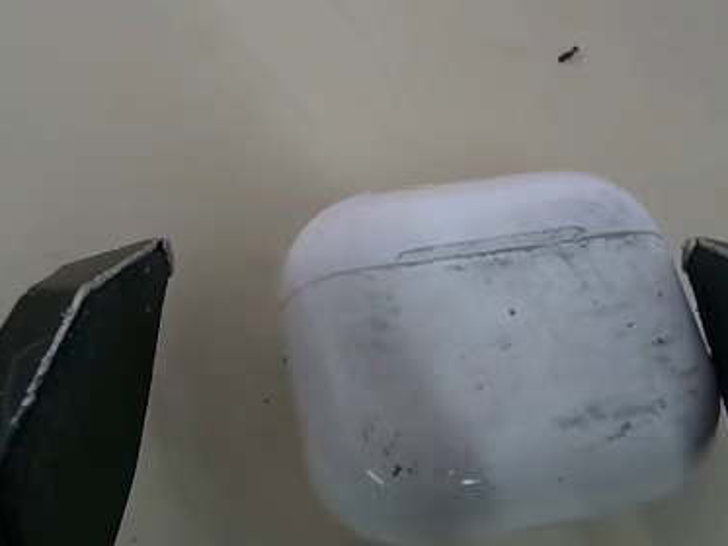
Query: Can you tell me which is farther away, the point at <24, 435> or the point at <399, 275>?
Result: The point at <399, 275>
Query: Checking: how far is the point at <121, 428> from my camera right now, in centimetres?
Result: 8.1 centimetres
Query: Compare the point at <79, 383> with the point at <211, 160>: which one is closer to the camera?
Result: The point at <79, 383>
